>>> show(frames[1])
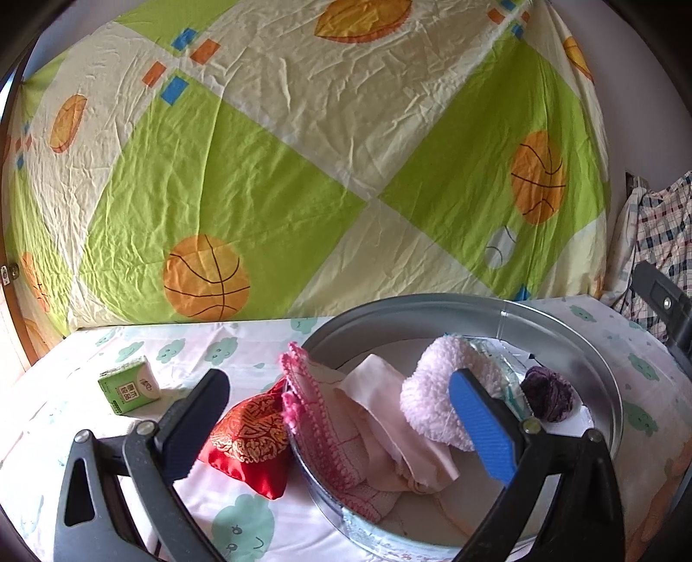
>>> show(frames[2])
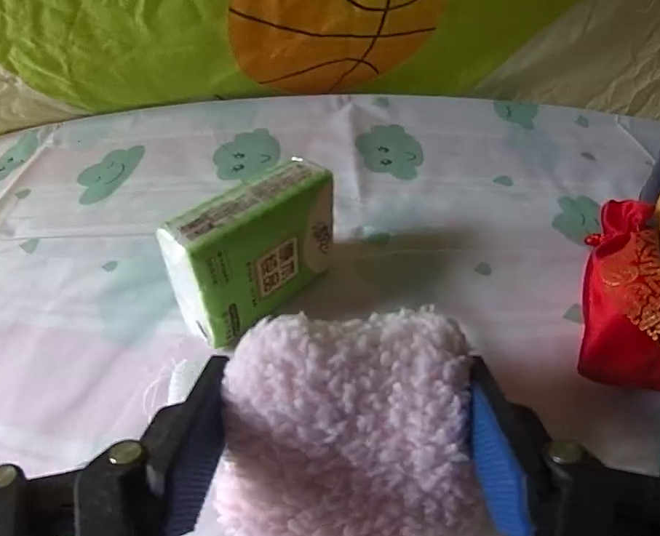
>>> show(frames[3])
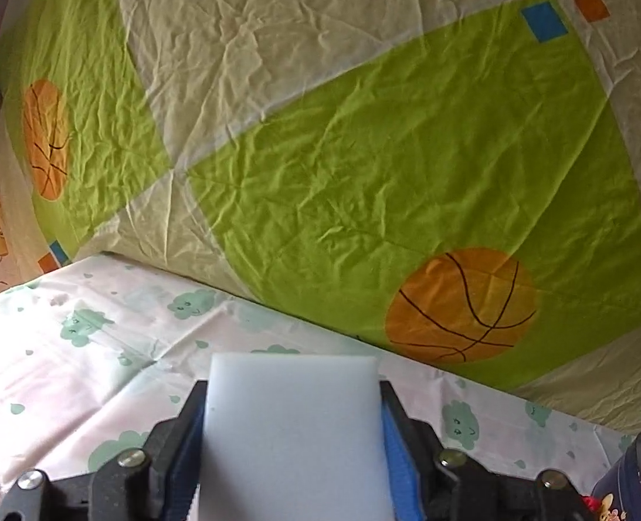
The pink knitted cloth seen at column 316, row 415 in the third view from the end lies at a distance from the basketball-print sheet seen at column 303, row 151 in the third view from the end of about 28.8 centimeters.
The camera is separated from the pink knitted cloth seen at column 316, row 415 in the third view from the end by 14.2 centimeters.
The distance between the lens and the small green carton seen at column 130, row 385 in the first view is 20.7 centimeters.
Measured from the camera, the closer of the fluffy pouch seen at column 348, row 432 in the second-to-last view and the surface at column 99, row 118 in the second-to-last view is the fluffy pouch seen at column 348, row 432 in the second-to-last view.
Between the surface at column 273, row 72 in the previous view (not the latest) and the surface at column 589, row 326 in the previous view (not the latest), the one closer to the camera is the surface at column 589, row 326 in the previous view (not the latest).
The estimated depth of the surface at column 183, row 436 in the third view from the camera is 8.0 centimeters.
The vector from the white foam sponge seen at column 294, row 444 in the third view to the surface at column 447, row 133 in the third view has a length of 27.3 centimeters.
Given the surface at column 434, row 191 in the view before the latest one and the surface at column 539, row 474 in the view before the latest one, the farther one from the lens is the surface at column 434, row 191 in the view before the latest one.
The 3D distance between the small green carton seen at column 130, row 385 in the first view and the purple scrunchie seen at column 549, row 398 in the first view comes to 40.3 centimeters.
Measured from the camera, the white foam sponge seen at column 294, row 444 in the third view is 8.7 centimeters away.
